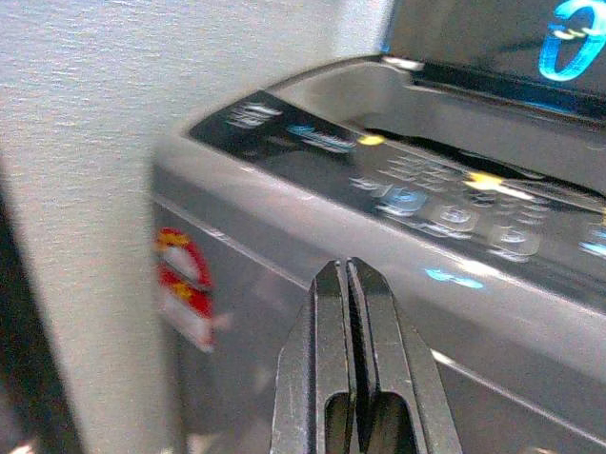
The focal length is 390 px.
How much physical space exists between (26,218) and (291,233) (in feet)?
0.986

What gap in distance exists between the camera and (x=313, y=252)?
0.219 meters

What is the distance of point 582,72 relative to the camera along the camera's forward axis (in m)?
0.461

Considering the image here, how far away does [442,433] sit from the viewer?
63 millimetres

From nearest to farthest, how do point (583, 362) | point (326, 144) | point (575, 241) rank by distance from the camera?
1. point (583, 362)
2. point (575, 241)
3. point (326, 144)

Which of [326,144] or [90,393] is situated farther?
[90,393]

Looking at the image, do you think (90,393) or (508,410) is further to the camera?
(90,393)

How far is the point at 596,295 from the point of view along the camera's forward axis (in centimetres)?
16.4

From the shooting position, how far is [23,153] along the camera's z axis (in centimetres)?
35.1

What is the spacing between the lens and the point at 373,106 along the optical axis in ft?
1.776

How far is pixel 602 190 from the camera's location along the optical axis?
468 mm

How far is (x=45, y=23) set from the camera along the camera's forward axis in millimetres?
325

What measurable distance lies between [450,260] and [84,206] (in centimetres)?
39.4

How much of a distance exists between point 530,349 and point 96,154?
42.4cm

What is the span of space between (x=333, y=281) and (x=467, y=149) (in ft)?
1.697

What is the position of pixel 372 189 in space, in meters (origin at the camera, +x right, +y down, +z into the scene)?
(0.041, -0.022, 0.230)

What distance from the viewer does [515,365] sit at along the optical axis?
168mm

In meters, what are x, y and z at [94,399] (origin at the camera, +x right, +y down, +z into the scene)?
(-0.288, 0.239, 0.536)

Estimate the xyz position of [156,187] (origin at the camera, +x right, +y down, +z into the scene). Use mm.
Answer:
(-116, -31, 306)

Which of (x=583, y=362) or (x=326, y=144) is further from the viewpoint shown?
(x=326, y=144)

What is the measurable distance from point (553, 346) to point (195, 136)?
25.5 centimetres

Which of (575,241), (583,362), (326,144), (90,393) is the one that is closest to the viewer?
(583,362)

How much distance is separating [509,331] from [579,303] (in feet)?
0.099
